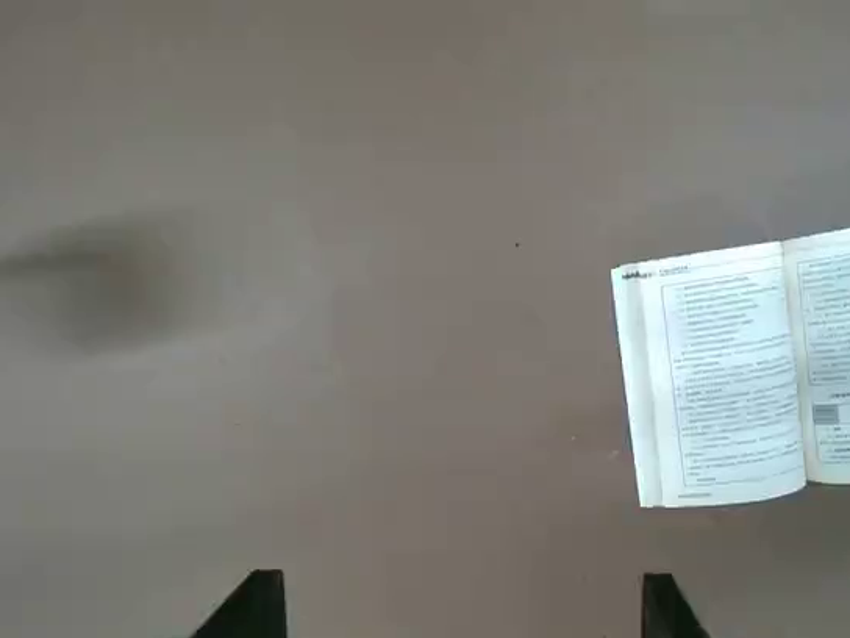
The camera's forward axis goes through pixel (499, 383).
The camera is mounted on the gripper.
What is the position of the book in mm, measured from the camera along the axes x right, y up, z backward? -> (275, 19, -572)
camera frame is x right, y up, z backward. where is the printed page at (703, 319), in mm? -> (186, 58, -551)
